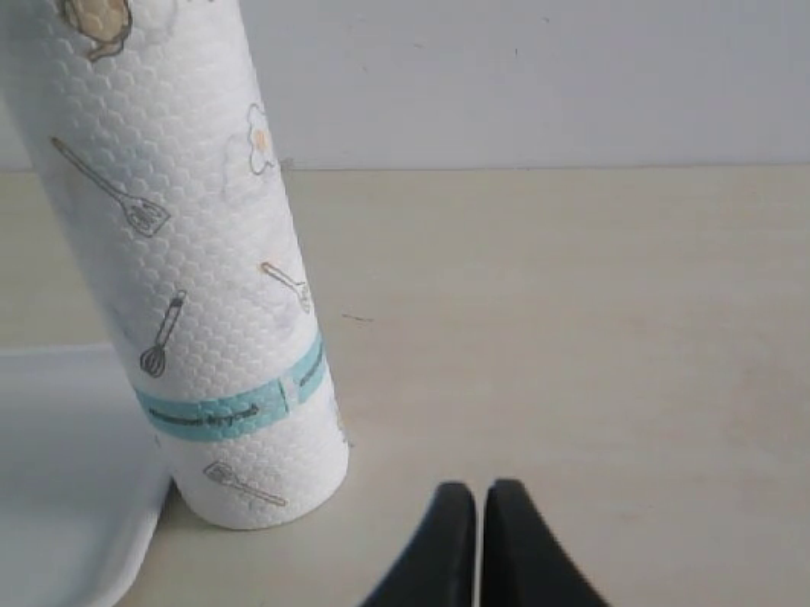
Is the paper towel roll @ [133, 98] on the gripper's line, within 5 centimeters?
Nope

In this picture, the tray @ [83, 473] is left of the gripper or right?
Left

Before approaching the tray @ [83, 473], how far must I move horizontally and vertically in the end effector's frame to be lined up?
7.7 inches left, 4.9 inches down

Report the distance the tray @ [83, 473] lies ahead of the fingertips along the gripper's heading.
~9.0 inches

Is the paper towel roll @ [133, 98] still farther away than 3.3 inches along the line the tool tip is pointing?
Yep

